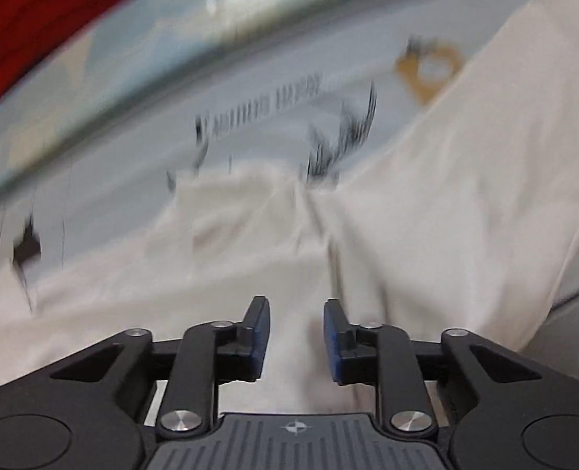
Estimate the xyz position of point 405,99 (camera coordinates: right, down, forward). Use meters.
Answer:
(0.089, -0.103, 0.277)

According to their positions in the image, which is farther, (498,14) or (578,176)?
(498,14)

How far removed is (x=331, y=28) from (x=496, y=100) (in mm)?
179

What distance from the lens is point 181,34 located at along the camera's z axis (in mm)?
410

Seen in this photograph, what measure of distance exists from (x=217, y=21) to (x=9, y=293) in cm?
37.7

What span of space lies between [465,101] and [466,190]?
3.10 inches

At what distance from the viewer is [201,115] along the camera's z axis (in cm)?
34.3

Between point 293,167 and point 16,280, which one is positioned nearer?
point 293,167

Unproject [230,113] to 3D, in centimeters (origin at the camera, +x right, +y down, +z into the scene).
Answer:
(-5.2, -10.6, 33.1)

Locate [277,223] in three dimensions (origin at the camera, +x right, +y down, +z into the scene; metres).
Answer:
(-0.008, -0.007, 0.253)

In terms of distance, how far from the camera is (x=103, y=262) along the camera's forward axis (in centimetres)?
30.4

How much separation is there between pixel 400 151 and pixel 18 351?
1.209ft

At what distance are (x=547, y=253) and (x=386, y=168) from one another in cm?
11.9

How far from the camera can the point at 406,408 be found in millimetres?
62

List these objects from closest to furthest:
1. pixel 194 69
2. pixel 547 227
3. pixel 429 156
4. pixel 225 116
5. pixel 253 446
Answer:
1. pixel 253 446
2. pixel 547 227
3. pixel 429 156
4. pixel 225 116
5. pixel 194 69

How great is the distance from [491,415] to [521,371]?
0.02 meters

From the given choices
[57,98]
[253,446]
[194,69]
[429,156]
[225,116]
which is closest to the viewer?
[253,446]

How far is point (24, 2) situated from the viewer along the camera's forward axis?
1.404ft

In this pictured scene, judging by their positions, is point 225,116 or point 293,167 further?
point 225,116

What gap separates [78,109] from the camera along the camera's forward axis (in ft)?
1.37

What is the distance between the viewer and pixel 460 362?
76 millimetres

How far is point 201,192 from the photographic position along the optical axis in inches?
11.79

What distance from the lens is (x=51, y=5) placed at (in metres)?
0.46
